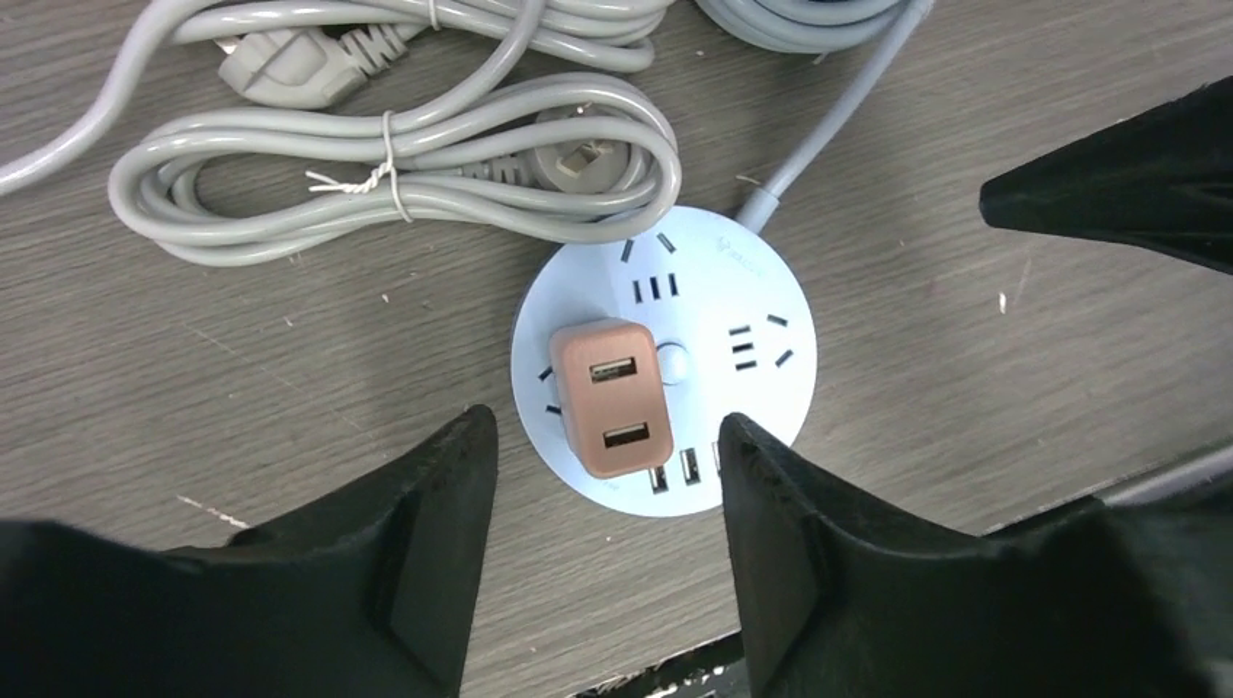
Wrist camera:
Determine the length of the brown two-port plug. Report lengths in centimeters. Leave out the unit. 4.1
What's the grasp width for the brown two-port plug in centimeters? Leave out the unit. 2.9
Could you estimate how far the round white socket is from the camera in centimeters? Leave out the unit. 21.9
